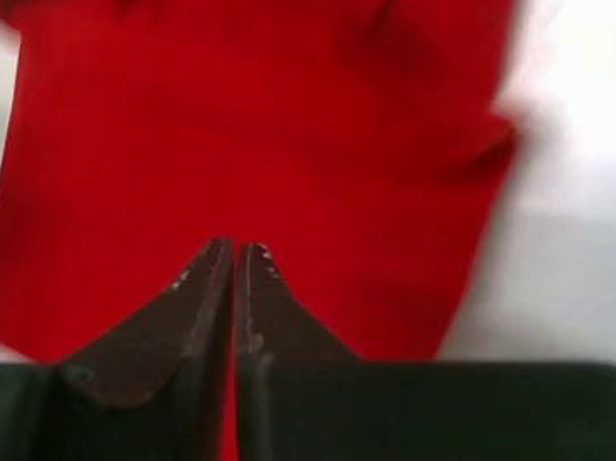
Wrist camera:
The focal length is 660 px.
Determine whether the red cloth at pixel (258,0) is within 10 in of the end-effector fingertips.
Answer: Yes.
